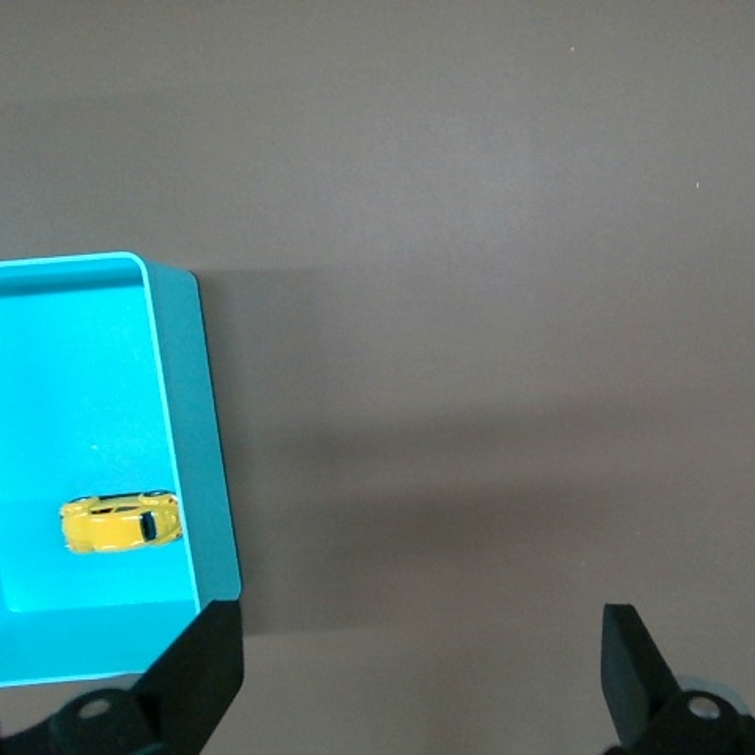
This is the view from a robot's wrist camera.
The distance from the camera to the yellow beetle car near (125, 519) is 51.3cm.
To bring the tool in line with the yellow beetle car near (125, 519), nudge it left.
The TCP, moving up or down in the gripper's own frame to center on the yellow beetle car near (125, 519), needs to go 8.3cm down.
